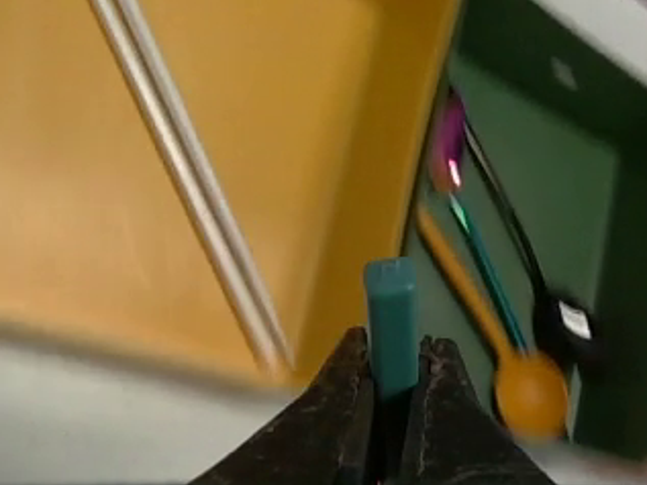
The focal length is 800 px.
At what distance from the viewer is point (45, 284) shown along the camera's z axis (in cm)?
30.3

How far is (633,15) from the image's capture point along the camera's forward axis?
1.654 ft

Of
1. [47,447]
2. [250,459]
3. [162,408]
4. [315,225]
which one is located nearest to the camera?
[250,459]

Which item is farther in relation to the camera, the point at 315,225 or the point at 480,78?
the point at 480,78

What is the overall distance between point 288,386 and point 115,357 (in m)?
0.070

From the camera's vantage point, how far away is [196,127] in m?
0.338

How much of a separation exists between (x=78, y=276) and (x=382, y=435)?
23.5 centimetres

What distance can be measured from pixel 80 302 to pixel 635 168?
32.5cm

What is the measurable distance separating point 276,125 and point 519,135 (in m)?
0.152

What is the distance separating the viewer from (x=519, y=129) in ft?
1.435

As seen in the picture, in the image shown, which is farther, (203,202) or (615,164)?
(615,164)

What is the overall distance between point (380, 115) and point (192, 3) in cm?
9.0

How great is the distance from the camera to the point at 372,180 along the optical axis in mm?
345

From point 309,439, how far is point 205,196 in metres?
0.251

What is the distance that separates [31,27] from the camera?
30.9cm

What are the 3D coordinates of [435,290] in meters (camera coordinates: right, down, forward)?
(0.057, 0.024, 0.396)

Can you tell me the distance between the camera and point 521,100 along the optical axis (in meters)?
0.440

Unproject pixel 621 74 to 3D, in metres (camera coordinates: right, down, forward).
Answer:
(0.152, -0.086, 0.395)

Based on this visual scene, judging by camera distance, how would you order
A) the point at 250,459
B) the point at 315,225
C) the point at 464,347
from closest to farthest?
1. the point at 250,459
2. the point at 315,225
3. the point at 464,347

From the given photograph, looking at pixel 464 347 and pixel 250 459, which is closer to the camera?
pixel 250 459

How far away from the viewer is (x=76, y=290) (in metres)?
0.309

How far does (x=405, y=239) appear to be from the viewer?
31.8 centimetres

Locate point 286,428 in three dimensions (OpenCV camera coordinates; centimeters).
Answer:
(-0.4, 2.3, 9.8)
